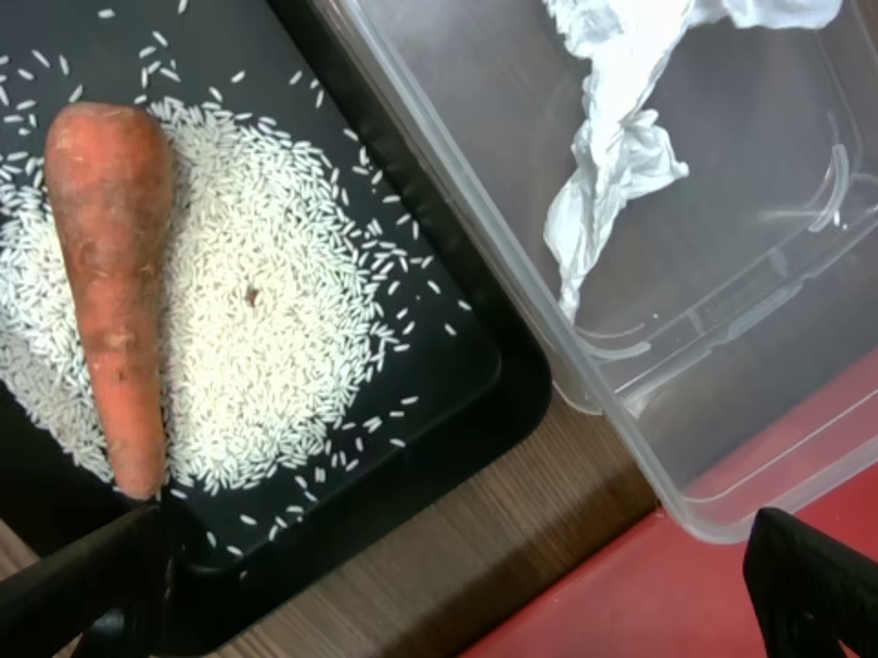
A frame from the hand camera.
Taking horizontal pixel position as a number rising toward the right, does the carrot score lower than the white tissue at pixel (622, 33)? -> yes
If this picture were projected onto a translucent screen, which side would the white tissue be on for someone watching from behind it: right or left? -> left
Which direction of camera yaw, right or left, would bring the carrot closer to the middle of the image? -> left
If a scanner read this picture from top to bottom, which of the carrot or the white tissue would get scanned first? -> the white tissue
